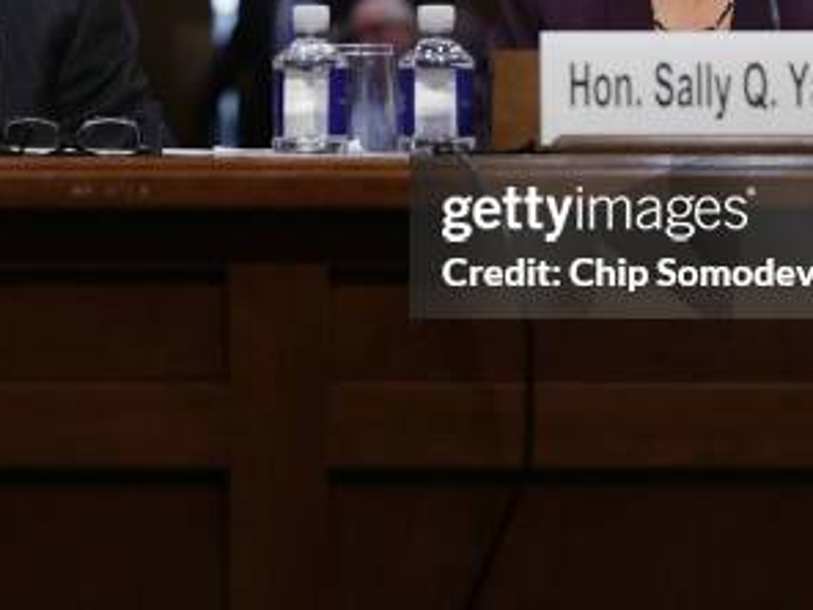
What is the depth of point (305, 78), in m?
5.117
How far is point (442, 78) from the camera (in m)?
4.861
